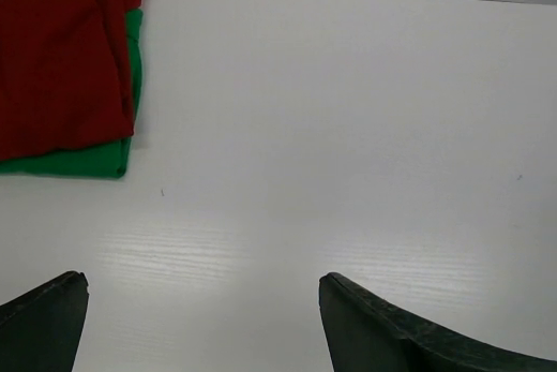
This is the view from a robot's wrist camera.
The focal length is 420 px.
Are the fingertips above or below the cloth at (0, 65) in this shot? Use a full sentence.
In the shot, the fingertips are below the cloth at (0, 65).

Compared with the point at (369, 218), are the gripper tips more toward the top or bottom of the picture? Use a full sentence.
The gripper tips are closer to the bottom edge than the point at (369, 218).

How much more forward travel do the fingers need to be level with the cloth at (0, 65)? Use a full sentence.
The approach depth from the fingertips to the cloth at (0, 65) is about 27.7 cm.

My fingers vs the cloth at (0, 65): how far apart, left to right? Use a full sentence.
The side-to-side move that centers the gripper on the cloth at (0, 65) is 19.3 cm left.

